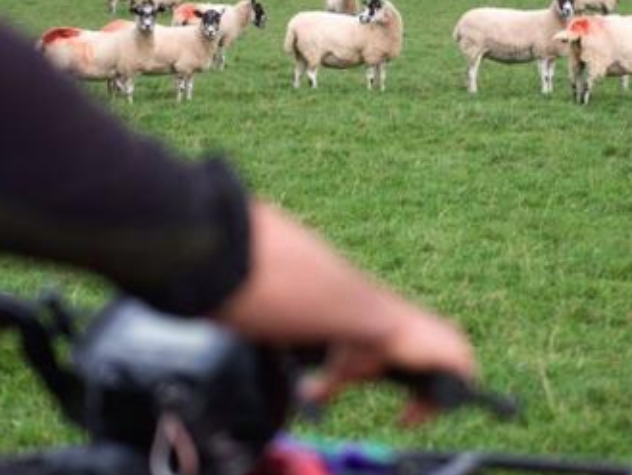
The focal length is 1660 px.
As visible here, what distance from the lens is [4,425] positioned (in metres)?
6.73

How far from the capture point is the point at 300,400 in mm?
2280

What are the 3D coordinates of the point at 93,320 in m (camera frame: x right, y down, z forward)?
(-0.32, 0.12, 2.43)

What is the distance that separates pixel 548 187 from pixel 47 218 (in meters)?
11.1

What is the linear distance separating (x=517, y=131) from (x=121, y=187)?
14505 mm

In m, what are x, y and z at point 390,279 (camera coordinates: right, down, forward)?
(0.42, 0.24, 9.41)

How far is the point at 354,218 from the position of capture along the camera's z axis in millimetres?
11427

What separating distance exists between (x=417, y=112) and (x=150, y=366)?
15.8 m

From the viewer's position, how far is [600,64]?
1933 cm

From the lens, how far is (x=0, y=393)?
721 cm

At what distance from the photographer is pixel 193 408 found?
7.16ft

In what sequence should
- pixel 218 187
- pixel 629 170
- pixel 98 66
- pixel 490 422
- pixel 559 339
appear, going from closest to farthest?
pixel 218 187 → pixel 490 422 → pixel 559 339 → pixel 629 170 → pixel 98 66

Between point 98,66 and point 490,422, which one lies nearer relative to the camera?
point 490,422

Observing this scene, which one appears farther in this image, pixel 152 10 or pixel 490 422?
pixel 152 10

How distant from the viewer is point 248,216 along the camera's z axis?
1950 millimetres

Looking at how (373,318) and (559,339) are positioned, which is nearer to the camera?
(373,318)

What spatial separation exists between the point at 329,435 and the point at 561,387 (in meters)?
1.15

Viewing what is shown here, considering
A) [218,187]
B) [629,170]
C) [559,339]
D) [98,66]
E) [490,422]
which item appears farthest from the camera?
[98,66]

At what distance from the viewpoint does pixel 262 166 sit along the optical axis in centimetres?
1405

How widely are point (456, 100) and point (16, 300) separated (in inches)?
660

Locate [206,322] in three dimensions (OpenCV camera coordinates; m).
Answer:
(-0.13, 0.10, 2.06)

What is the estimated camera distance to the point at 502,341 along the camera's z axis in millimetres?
7939

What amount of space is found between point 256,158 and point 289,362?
12.3m
